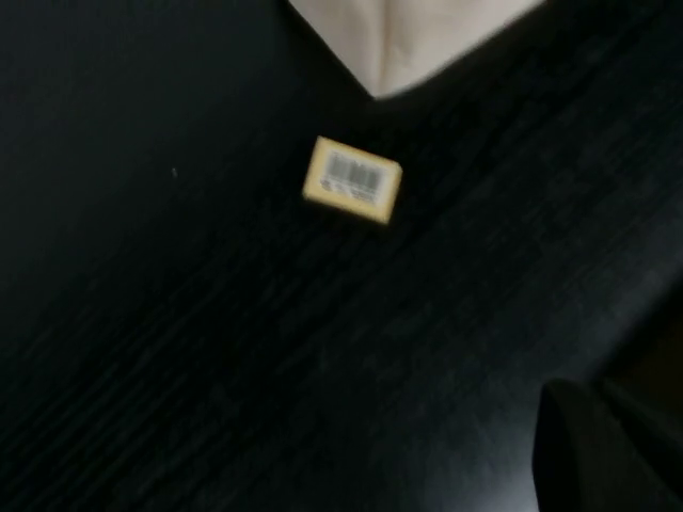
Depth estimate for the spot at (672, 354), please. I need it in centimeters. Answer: 26.6 cm, roughly.
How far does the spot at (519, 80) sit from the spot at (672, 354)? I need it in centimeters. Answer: Approximately 13.0 cm.
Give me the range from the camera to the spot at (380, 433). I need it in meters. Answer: I'd say 0.261 m.
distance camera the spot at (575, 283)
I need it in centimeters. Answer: 27.0 cm or so.
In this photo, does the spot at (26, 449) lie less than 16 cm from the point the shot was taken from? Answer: No
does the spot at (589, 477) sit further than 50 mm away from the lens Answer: Yes
